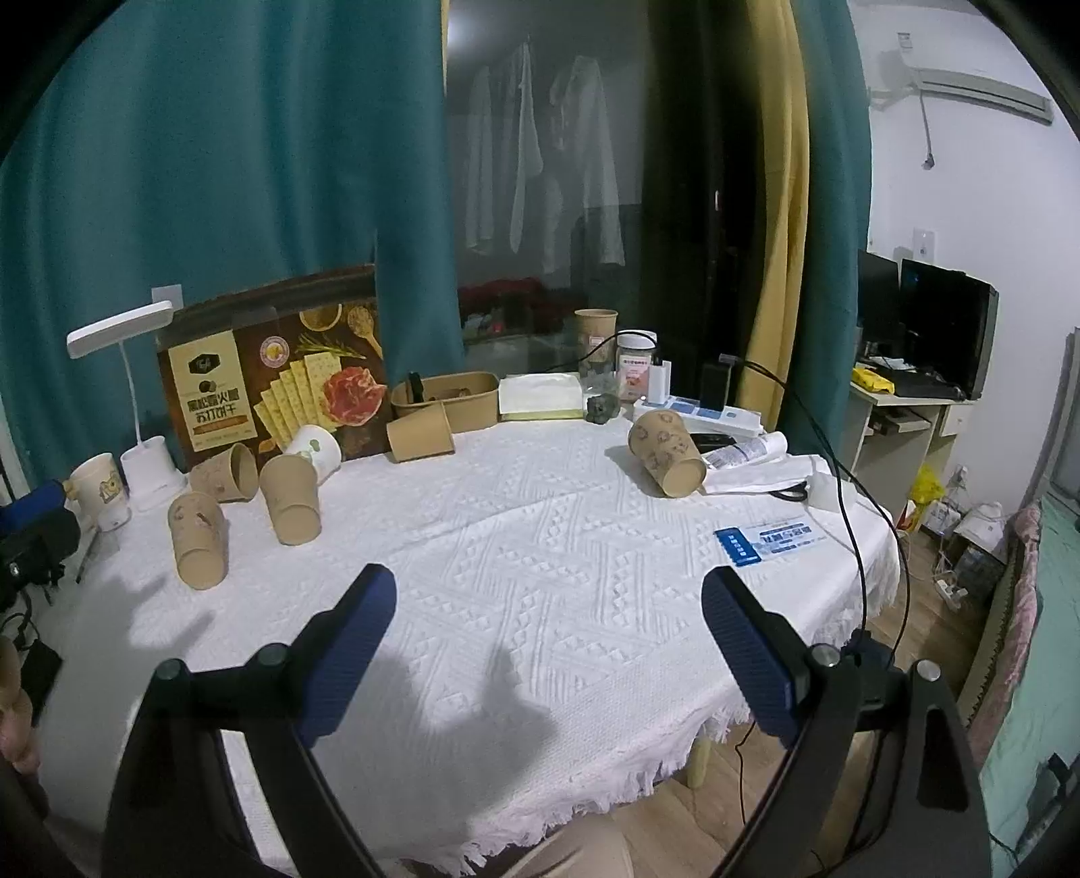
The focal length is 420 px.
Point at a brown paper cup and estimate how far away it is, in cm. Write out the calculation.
Pixel: (661, 443)
Opposite edges: (645, 414), (687, 494)
Span in the image = sqrt((687 - 645)^2 + (494 - 414)^2) = 90 px
Physical span: about 10.2 cm
Depth = focal length * physical span / span in the image = 420 * 10.2 / 90 = 47.6 cm
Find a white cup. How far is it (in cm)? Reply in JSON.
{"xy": [312, 443], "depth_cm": 45.7}
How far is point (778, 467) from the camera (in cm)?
44.6
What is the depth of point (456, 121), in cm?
82.0
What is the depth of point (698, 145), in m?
0.86
